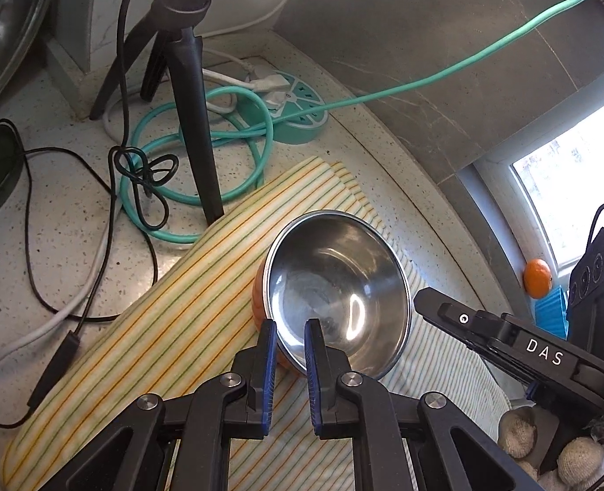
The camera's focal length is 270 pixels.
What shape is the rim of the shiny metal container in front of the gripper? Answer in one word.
Round
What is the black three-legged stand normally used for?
It is used to hold a camera or other device steady.
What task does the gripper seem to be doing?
Picking up a metal bowl
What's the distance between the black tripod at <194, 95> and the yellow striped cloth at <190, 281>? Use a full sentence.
Measured point to point, the black tripod at <194, 95> and the yellow striped cloth at <190, 281> are 11.8 cm apart.
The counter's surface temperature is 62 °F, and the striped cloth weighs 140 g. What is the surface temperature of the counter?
62 °F
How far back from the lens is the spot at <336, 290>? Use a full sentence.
The spot at <336, 290> has a depth from the camera of 17.9 cm.
